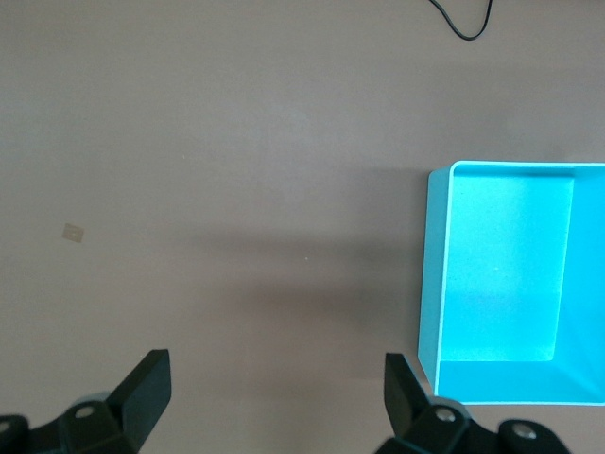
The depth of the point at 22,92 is 52.1 centimeters.
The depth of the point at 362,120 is 53.2 centimeters.
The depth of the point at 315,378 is 58.2 centimeters.
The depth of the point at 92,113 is 52.6 centimeters.
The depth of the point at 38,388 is 57.8 centimeters.
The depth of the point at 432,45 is 52.0 centimeters.
